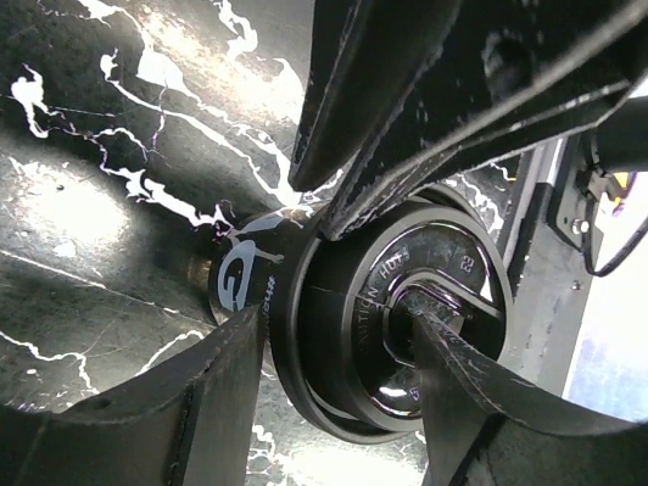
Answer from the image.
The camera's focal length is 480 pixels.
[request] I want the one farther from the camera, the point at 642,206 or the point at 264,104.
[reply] point at 642,206
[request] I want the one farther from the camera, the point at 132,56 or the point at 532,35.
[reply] point at 132,56
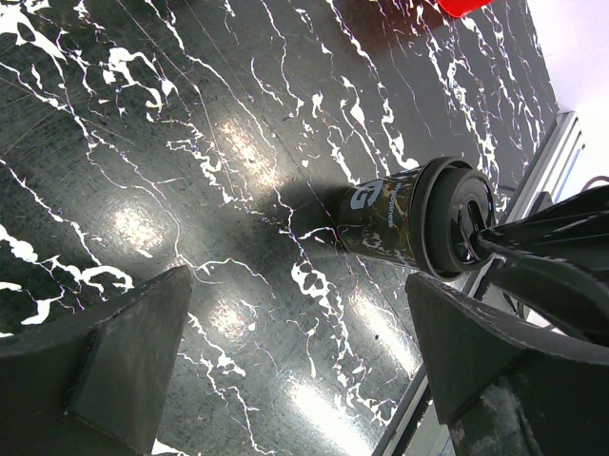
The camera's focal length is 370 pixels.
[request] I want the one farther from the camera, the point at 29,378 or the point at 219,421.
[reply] point at 219,421
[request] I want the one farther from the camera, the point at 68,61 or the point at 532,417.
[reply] point at 68,61
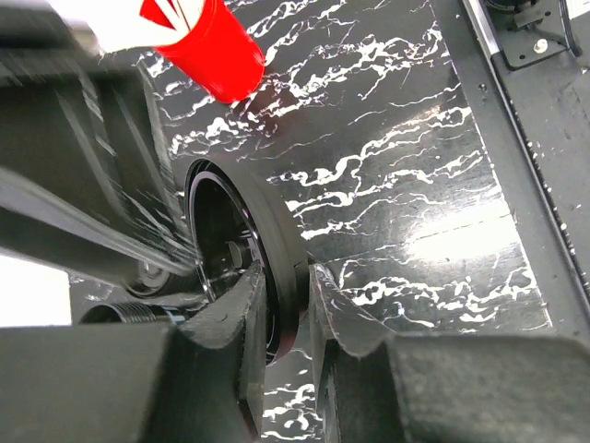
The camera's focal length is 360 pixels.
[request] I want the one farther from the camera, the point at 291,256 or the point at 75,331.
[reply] point at 291,256
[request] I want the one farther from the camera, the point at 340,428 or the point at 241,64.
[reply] point at 241,64
